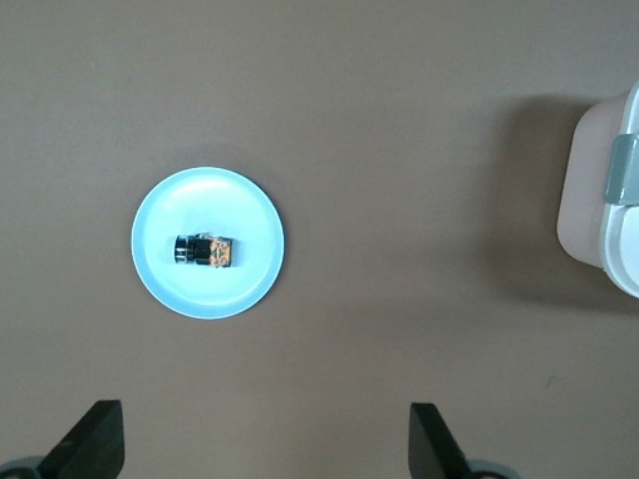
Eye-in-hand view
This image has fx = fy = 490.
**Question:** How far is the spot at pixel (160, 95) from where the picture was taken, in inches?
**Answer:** Around 23.0 in

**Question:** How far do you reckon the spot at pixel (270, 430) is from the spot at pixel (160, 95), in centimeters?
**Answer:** Around 44.8 cm

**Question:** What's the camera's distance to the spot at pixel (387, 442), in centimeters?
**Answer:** Around 64.0 cm

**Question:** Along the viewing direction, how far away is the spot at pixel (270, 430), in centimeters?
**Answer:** Around 63.1 cm

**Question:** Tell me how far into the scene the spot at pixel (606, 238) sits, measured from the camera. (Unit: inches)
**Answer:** Around 18.6 in

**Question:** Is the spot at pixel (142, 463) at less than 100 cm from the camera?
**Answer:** Yep

